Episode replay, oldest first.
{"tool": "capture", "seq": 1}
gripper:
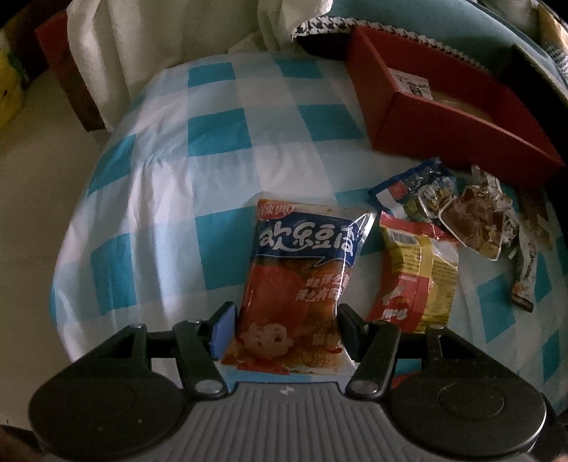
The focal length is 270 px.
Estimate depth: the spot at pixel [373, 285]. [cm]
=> 18.3
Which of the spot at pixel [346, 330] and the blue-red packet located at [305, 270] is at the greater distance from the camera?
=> blue-red packet located at [305, 270]
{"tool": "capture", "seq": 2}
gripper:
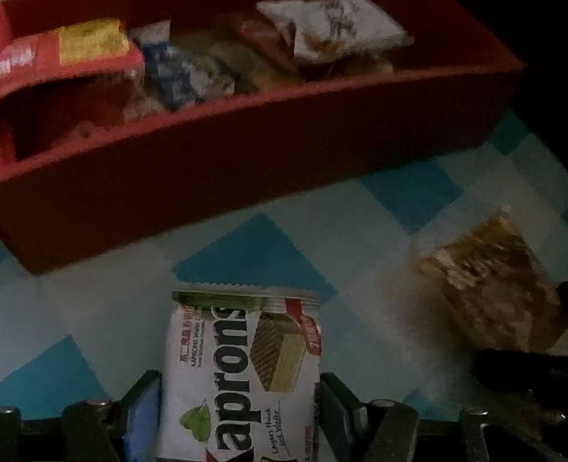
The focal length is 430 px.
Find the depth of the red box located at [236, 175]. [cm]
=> 19.1
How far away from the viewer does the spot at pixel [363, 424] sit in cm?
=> 10.3
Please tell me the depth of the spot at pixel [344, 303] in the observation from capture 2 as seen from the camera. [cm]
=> 19.7
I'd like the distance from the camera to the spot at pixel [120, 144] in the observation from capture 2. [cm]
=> 14.4
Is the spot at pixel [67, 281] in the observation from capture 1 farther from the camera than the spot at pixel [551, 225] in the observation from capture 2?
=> No
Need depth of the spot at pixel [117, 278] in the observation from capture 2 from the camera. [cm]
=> 18.7
